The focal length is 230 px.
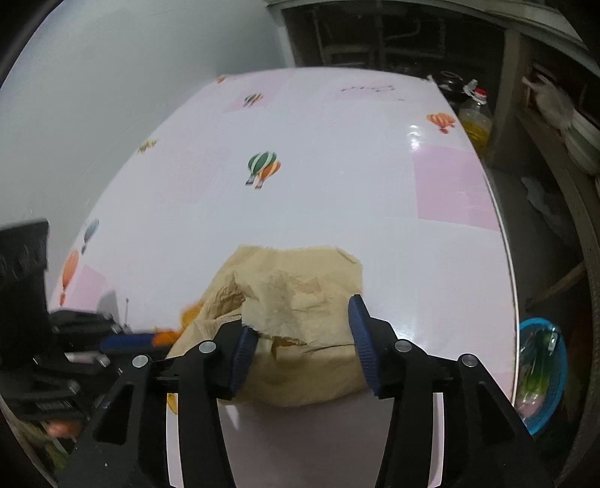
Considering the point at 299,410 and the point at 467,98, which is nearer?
the point at 299,410

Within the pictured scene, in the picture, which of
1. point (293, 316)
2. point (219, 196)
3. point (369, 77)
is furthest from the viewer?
point (369, 77)

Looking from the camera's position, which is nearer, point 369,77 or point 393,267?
point 393,267

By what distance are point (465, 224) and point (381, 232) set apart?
2.69 inches

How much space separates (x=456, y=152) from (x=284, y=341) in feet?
0.755

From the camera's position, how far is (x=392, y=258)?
0.143 m

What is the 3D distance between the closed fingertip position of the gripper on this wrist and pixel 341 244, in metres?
0.052

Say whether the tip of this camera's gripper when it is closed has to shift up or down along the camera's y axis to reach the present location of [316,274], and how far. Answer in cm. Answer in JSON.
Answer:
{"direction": "up", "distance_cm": 2.2}

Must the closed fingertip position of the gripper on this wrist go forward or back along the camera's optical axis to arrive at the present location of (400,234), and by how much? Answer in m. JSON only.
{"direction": "forward", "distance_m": 0.021}

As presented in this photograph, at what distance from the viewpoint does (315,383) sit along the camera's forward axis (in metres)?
0.095

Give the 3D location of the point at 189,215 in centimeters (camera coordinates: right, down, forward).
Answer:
(-11.5, -3.1, 20.5)

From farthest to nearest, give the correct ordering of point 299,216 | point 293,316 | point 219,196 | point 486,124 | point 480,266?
point 486,124 > point 219,196 > point 299,216 > point 480,266 > point 293,316

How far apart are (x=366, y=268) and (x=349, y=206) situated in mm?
53

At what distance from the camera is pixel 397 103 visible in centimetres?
24.9

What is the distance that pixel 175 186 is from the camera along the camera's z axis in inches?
9.45

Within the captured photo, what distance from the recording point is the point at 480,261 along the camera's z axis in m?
0.126

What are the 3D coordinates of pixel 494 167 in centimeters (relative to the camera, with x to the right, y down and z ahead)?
(83.2, -35.3, 72.2)

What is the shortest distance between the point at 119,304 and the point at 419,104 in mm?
427

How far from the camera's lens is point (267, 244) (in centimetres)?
16.8

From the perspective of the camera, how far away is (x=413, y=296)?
12.7 cm

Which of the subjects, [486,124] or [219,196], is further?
[486,124]

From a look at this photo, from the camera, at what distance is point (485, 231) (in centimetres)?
13.6

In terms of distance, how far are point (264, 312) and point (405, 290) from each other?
8.5 cm

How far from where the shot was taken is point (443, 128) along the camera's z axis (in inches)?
8.11

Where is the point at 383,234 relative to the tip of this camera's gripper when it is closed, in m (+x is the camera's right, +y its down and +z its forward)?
(0.052, -0.045, 0.024)

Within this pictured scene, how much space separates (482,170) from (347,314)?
0.635 ft

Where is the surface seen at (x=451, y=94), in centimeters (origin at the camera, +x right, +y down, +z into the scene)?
(63.2, -66.7, 69.0)
